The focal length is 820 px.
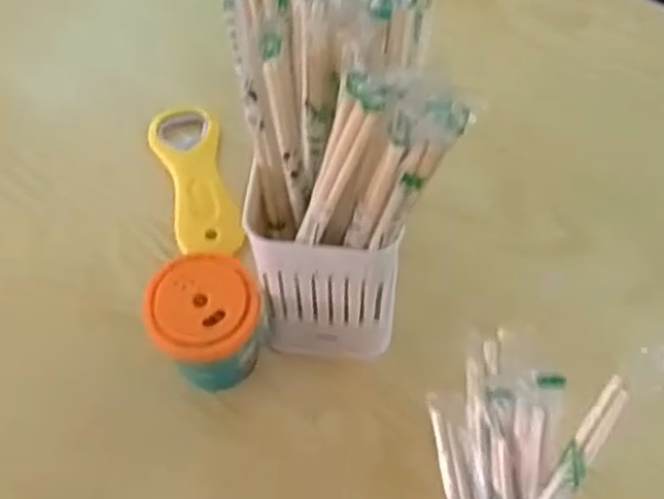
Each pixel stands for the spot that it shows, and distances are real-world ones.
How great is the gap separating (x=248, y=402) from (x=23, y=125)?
0.849ft

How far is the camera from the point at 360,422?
1.494 feet

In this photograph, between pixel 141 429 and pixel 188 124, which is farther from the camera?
pixel 188 124

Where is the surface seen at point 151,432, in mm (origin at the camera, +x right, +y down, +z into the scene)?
(-101, 102, 457)

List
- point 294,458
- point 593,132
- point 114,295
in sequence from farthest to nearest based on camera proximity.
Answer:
point 593,132 → point 114,295 → point 294,458

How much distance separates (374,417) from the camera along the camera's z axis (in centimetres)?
45.6

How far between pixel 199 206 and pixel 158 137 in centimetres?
6.6

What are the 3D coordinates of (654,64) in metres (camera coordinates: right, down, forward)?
(0.226, -0.130, 0.579)

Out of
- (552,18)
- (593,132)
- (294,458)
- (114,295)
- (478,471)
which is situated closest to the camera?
(478,471)

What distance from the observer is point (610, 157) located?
54.3cm

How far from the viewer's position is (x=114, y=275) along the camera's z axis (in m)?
0.506

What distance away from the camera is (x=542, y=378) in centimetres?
31.8

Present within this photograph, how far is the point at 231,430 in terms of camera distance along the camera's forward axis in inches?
18.01

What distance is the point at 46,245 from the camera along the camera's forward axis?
519 millimetres

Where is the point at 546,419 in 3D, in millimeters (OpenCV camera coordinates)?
(83, 66, 319)

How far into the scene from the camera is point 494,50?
0.586 m

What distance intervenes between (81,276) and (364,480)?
215 millimetres

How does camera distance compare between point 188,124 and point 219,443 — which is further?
point 188,124

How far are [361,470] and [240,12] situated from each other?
0.247 meters

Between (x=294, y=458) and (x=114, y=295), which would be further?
(x=114, y=295)

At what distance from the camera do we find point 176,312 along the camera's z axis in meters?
0.423

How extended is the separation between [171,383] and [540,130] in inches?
11.52

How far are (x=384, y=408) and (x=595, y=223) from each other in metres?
0.185
